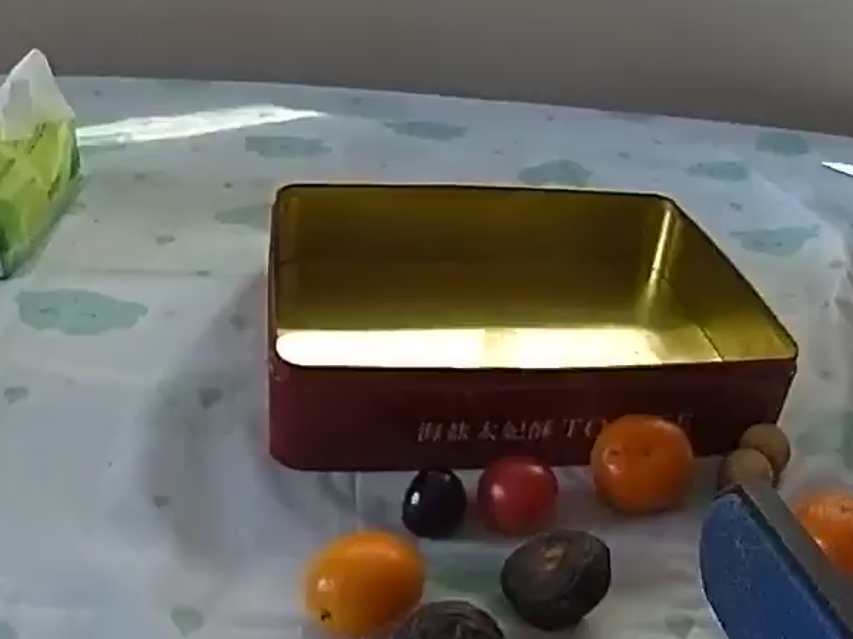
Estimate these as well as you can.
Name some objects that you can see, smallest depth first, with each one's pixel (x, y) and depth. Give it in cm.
orange fruit: [360, 584], 27.1 cm
dark brown round fruit: [552, 579], 27.6 cm
red tomato: [515, 494], 32.4 cm
orange fruit: [641, 464], 32.8 cm
red metal tin box: [411, 327], 46.3 cm

